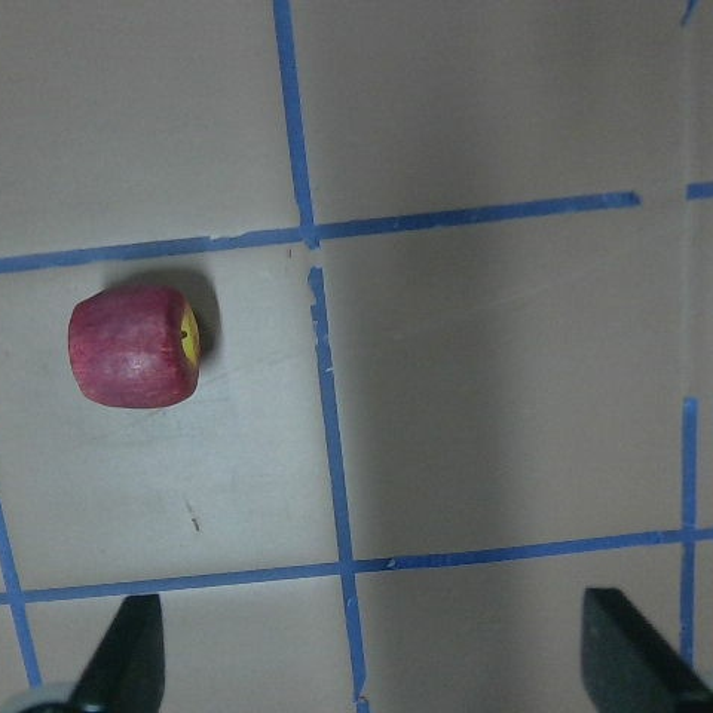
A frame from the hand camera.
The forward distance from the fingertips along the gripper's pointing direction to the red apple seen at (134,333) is 231 millimetres.
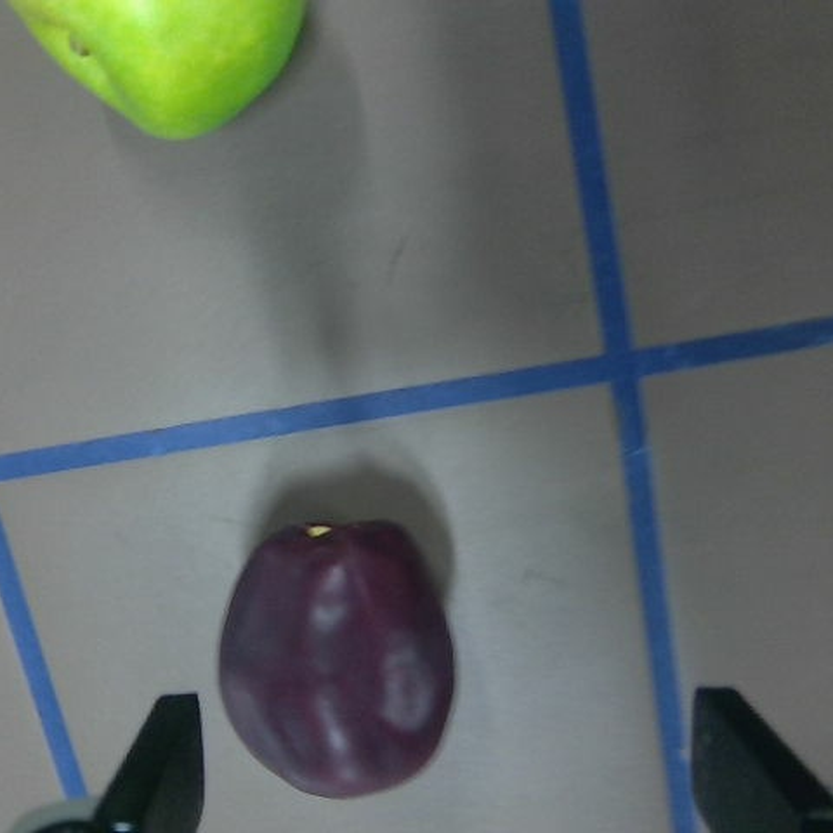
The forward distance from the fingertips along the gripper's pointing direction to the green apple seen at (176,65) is 69 millimetres.
